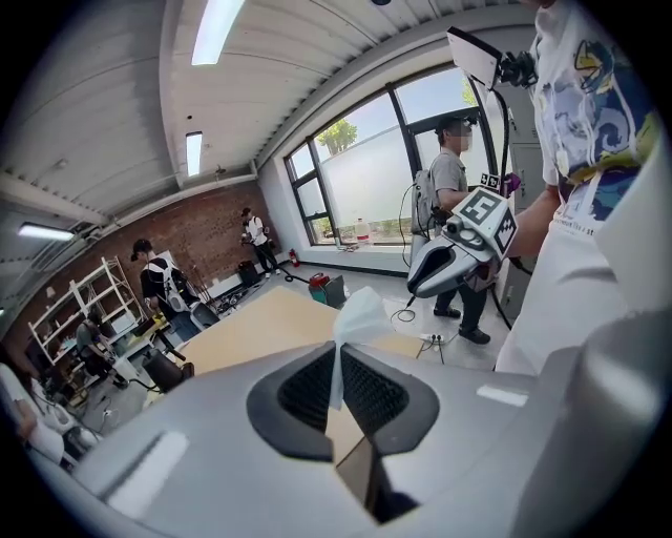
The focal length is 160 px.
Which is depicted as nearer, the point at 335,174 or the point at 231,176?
the point at 335,174

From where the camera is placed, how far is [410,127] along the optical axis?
4.572 ft

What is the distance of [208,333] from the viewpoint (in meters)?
0.769

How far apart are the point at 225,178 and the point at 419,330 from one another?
4628 millimetres

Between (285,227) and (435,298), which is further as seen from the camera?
(285,227)

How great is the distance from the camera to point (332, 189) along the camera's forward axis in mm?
2698

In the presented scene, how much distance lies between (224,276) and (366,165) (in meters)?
3.802

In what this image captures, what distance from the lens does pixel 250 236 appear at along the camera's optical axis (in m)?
3.465

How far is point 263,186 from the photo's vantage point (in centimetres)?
363.8

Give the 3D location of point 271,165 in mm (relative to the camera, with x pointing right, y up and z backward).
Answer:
(-1401, 2240, -3033)

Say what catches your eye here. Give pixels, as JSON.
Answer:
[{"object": "tissue", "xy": [357, 316]}]

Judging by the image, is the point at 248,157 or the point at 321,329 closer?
the point at 321,329

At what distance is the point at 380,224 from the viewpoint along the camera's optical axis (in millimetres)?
2372

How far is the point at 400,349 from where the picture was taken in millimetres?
430

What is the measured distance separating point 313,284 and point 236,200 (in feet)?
10.594

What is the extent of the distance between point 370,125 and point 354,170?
70.7 cm

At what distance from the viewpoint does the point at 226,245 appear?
3352mm

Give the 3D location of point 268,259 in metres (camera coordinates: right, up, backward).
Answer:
(-1.515, 0.169, -3.459)
